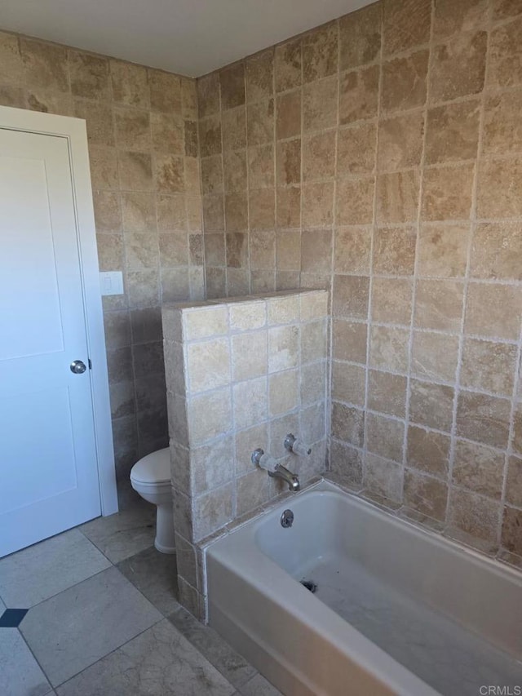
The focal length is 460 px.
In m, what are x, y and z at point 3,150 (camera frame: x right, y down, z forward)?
(-1.07, -0.82, 1.92)

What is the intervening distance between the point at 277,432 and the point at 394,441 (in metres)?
0.48

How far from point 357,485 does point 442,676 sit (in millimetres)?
744

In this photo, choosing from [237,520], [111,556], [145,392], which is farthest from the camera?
[145,392]

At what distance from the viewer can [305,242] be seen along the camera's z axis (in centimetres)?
205

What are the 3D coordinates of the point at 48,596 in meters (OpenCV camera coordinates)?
(-0.88, 1.03, 1.91)

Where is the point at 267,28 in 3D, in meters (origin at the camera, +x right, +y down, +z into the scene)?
(0.03, -1.29, 1.85)

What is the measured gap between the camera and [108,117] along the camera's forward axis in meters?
2.18

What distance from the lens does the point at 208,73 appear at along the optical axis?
234 centimetres

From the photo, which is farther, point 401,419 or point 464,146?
point 401,419

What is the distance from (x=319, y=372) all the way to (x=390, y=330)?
39cm

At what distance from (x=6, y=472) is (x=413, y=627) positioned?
184 cm

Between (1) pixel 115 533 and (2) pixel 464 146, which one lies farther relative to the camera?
(1) pixel 115 533

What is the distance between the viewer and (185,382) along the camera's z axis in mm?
1568

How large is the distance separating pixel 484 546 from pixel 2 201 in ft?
7.66

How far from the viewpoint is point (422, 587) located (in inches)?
68.9

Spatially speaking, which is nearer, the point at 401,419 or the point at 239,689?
the point at 239,689

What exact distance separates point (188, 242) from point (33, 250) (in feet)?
2.65

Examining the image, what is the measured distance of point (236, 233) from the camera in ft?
7.79

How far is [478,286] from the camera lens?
1.55m

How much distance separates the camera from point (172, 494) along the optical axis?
1.91m

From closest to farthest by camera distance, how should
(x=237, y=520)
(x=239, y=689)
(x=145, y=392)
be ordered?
(x=239, y=689)
(x=237, y=520)
(x=145, y=392)

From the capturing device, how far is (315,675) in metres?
1.36
